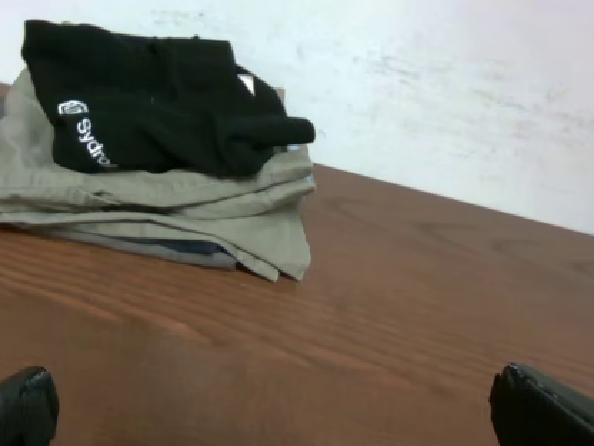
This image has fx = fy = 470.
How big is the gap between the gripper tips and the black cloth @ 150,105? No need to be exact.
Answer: 0.33 m
